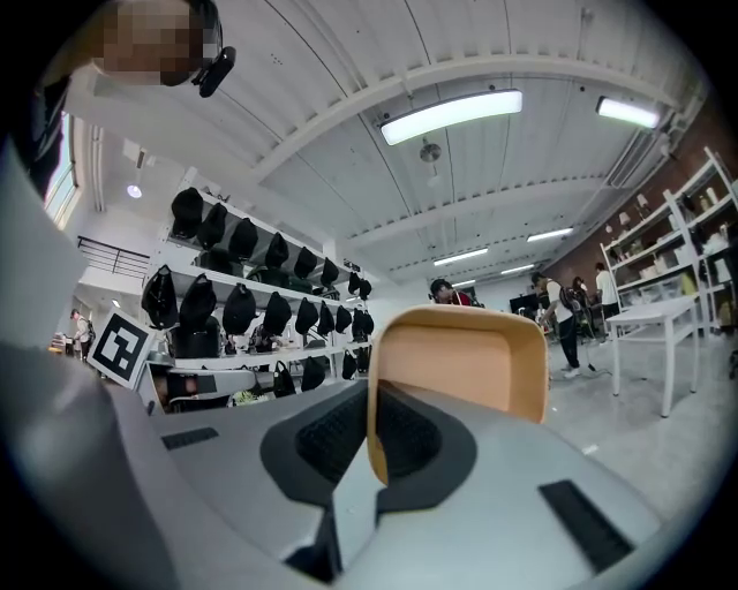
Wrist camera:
(1) Camera-to-spot at pixel x=317, y=219 range? Measure in m. Digits only.
Solution: 2.36
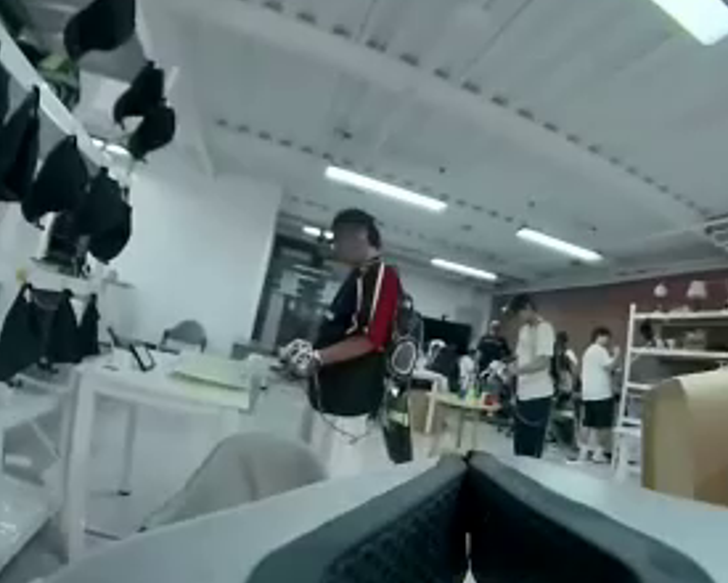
(2) Camera-to-spot at pixel x=297, y=194 range? Measure in m. Digits only.
Solution: 4.72
